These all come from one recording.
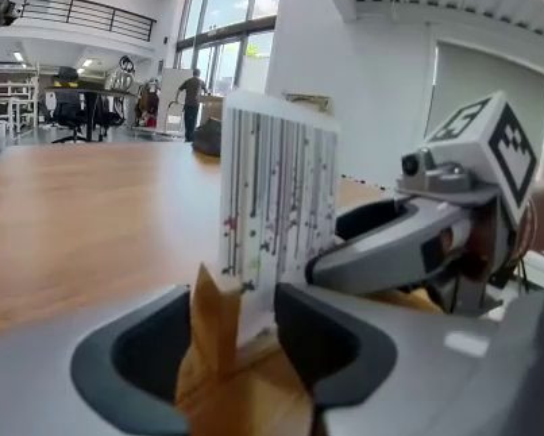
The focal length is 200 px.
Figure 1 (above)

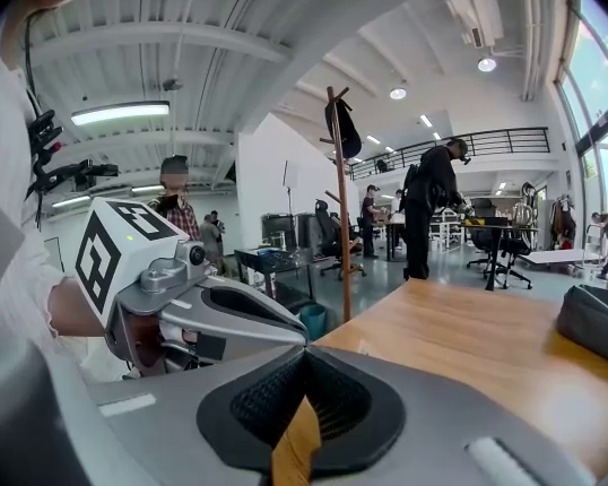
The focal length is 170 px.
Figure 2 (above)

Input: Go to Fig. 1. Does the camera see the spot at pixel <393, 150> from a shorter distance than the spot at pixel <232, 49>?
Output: Yes
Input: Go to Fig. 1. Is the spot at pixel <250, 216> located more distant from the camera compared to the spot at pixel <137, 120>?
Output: No
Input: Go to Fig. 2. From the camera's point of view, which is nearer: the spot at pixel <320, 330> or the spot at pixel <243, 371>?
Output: The spot at pixel <243, 371> is in front.
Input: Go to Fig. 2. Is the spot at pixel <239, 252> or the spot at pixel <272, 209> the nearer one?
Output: The spot at pixel <239, 252>, by the look of it.
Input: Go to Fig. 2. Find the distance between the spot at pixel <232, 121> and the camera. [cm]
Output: Close to 239 cm.
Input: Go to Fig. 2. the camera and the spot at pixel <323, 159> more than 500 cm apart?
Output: No
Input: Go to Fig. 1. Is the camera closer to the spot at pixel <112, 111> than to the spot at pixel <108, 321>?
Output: No
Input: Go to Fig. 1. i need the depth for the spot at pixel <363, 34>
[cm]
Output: 197 cm.
